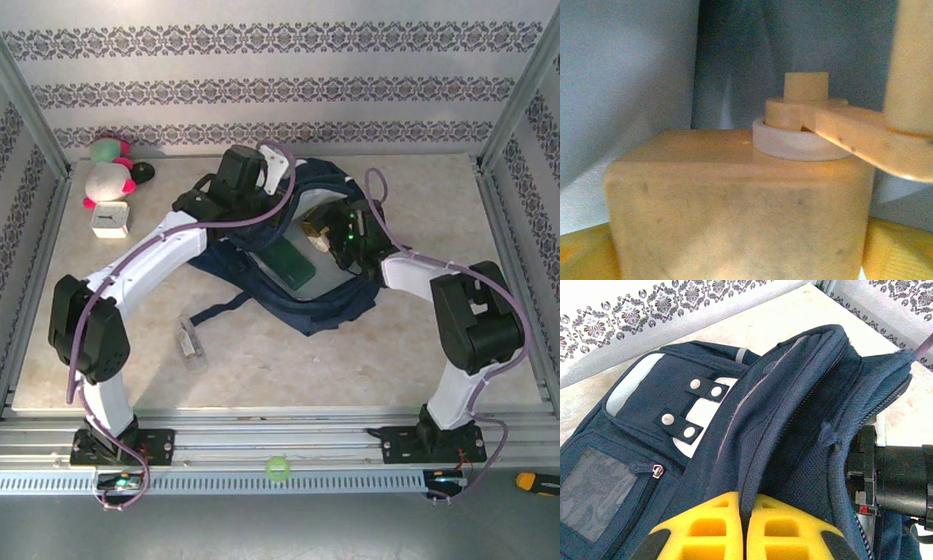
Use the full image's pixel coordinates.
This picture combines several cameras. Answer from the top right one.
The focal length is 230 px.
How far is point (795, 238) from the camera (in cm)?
6.7
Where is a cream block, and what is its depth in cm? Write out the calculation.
Pixel: (735, 193)
Opposite edges: (607, 204), (869, 204)
Apparent size = 869 - 607 = 262 px
Real size ≈ 8.0 cm
Distance = focal length · real size / apparent size = 230 · 8.0 / 262 = 7.0 cm
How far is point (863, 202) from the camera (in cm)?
6.8
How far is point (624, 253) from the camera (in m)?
0.073
